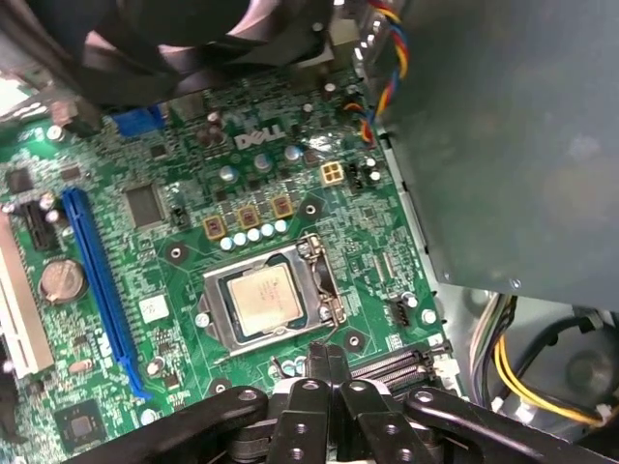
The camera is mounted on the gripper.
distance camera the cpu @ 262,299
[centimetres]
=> 19.9 cm
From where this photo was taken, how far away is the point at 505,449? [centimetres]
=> 8.5 cm
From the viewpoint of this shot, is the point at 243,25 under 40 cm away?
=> yes
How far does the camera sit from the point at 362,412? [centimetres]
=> 9.7 cm
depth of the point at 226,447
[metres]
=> 0.099 m
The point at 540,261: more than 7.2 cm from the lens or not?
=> yes
